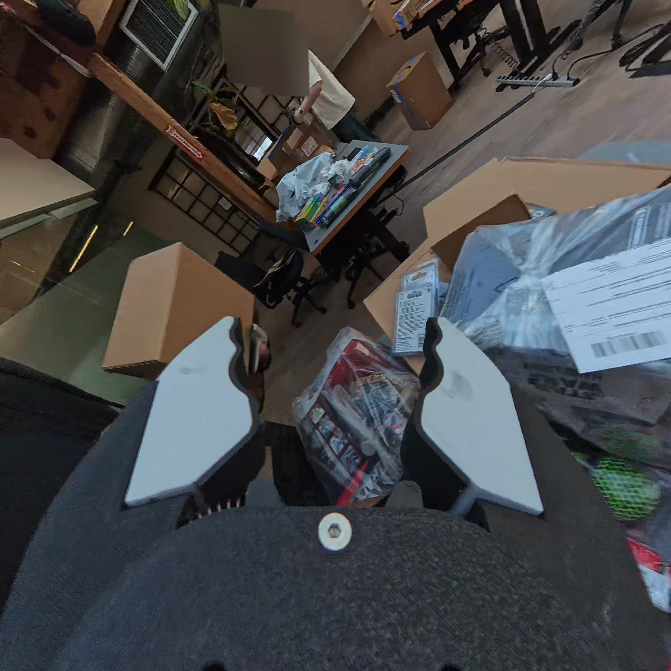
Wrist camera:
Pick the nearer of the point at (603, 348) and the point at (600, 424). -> the point at (603, 348)
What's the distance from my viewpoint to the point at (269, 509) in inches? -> 2.1 inches
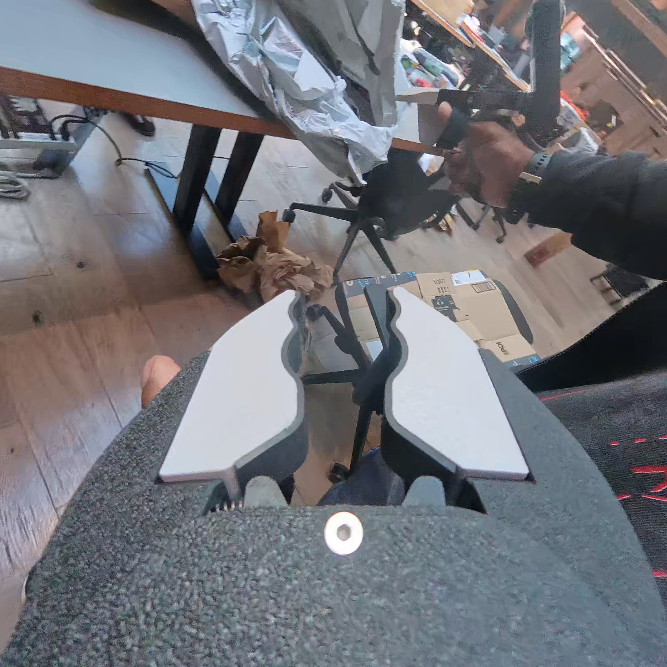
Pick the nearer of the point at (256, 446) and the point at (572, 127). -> the point at (256, 446)
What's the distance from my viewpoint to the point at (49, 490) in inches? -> 30.1 inches
